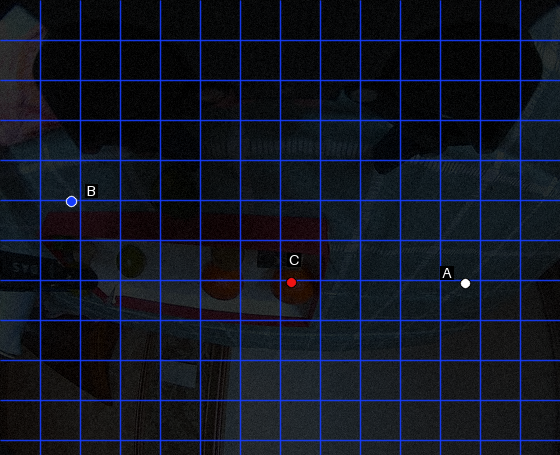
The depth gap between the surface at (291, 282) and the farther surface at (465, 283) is 6 cm.
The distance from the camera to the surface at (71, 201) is 20 cm.
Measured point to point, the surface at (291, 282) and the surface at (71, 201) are 24 cm apart.
